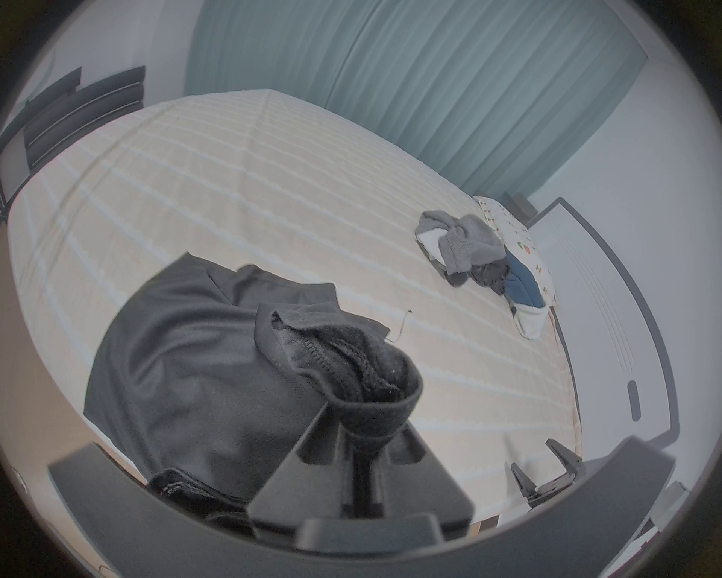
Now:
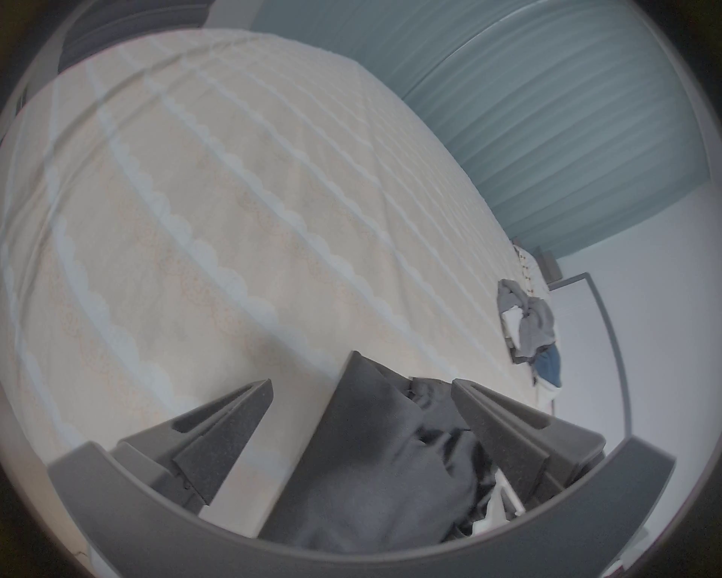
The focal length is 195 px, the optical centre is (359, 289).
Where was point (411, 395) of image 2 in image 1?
[227, 276]
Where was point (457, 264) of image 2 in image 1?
[335, 203]
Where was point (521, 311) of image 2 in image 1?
[445, 231]
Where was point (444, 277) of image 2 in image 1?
[307, 211]
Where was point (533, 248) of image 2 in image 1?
[500, 195]
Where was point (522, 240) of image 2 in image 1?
[487, 190]
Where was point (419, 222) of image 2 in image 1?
[283, 182]
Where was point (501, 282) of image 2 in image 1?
[423, 215]
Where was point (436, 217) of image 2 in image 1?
[312, 176]
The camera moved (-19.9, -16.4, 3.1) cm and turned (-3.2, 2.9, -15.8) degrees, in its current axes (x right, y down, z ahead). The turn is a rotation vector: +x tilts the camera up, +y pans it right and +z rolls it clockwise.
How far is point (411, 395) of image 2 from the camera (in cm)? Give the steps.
Same point in image 1: (227, 276)
Lens distortion: too large to triangulate
Estimated depth ≈ 15.9 cm
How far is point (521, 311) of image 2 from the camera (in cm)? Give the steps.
Same point in image 1: (445, 231)
Lens distortion: too large to triangulate
Estimated depth ≈ 40.4 cm
